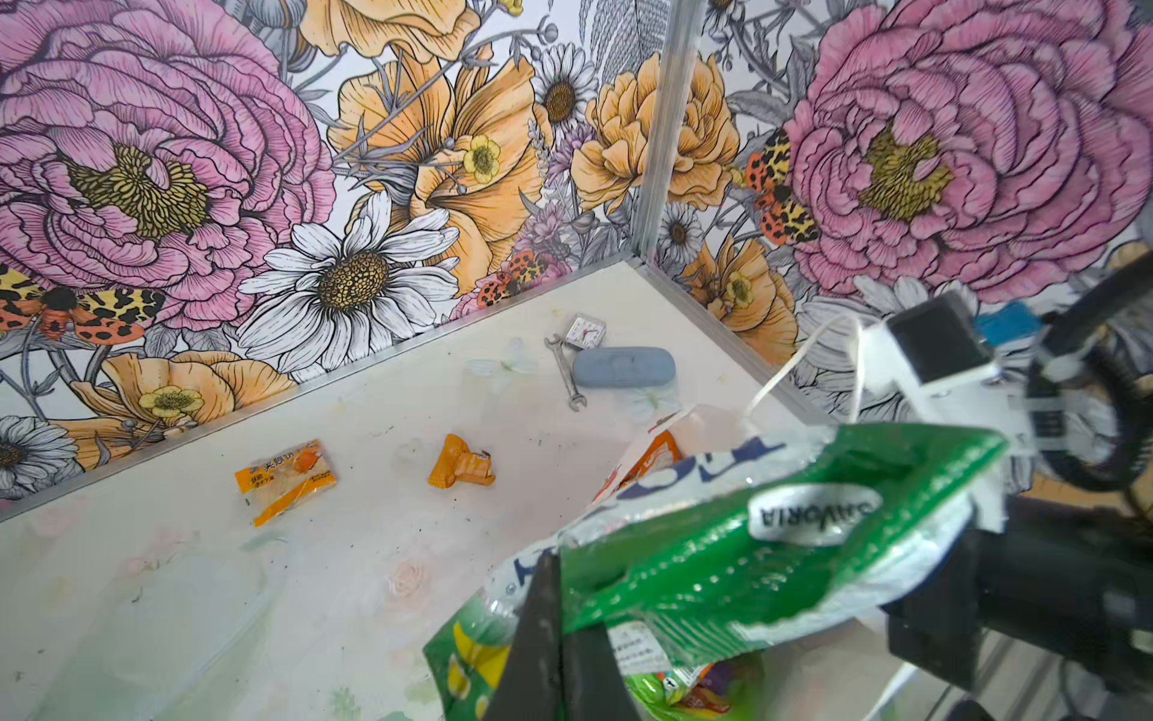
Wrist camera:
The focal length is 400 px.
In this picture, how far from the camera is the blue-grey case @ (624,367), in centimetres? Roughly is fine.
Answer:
Its depth is about 63 centimetres.
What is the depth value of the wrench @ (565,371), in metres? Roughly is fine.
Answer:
It's roughly 0.66 metres from the lens.
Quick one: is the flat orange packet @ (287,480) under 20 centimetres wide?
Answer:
yes
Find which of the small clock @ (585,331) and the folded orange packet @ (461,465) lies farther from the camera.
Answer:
The small clock sits farther back.
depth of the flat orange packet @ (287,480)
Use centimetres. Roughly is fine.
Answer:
Roughly 51 centimetres.
